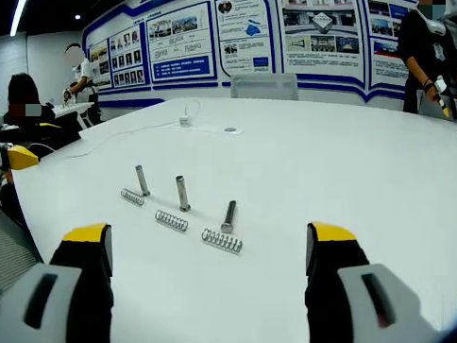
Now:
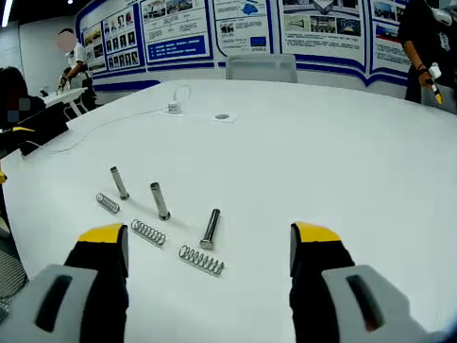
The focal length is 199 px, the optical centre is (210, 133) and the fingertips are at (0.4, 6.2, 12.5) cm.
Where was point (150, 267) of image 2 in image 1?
[175, 250]
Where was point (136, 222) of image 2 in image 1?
[160, 212]
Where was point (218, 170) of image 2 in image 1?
[231, 172]
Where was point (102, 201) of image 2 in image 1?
[127, 196]
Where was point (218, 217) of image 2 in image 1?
[235, 208]
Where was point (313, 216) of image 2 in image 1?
[325, 215]
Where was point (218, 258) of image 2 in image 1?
[237, 238]
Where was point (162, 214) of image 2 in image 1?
[184, 206]
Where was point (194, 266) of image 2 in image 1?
[215, 247]
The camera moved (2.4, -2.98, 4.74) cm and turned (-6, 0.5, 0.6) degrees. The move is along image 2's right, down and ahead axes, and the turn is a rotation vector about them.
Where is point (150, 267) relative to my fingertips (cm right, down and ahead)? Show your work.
In image 1: (175, 250)
Lens distortion: too large to triangulate
Depth ≈ 18.0 cm
Right of the camera ≈ -6.8 cm
Down from the camera ≈ 15.2 cm
Offset = (right, down, depth) - fingertips = (-6.8, 15.2, 18.0) - (0.4, 6.2, 12.5) = (-7.2, 9.0, 5.5) cm
If I closed now, would that point be between the fingertips? no
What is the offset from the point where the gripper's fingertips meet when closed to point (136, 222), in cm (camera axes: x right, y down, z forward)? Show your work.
In image 1: (160, 212)
Lens distortion: too large to triangulate
Depth ≈ 23.4 cm
Right of the camera ≈ -9.9 cm
Down from the camera ≈ 11.9 cm
Offset = (right, down, depth) - fingertips = (-9.9, 11.9, 23.4) - (0.4, 6.2, 12.5) = (-10.3, 5.7, 10.9) cm
If I closed now, would that point be between the fingertips? no
